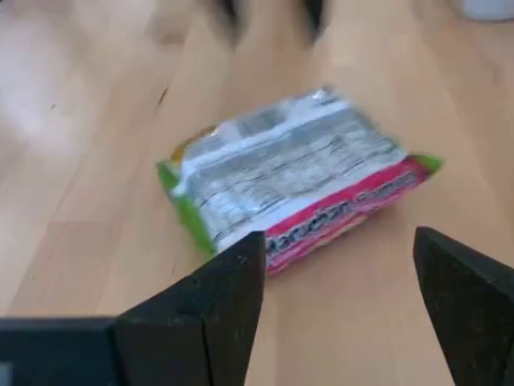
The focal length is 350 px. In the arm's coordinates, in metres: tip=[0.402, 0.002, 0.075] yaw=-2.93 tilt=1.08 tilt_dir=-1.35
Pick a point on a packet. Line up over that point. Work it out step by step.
Packet: pixel (288, 172)
Spot straight below the gripper: (327, 340)
Gap right in the picture ≈ -0.020 m
Gap up in the picture ≈ 0.077 m
Picture right, in the arm's axes = (cos(yaw), sin(yaw)) = (cos(-2.93), sin(-2.93)) = (-0.978, -0.210)
Picture up, in the arm's axes = (-sin(yaw), cos(yaw)) = (0.210, -0.978)
Move = gap right * picture right + gap up * picture up = -0.020 * (-0.978, -0.210) + 0.077 * (0.210, -0.978) = (0.036, -0.071) m
New position = tip + move = (0.402, 0.002) + (0.036, -0.071) = (0.438, -0.069) m
Length of the move = sqrt(0.036^2 + (-0.071)^2) = 0.080 m
Already lined up (within 0.02 m)? 0.080 >= 0.02, so no
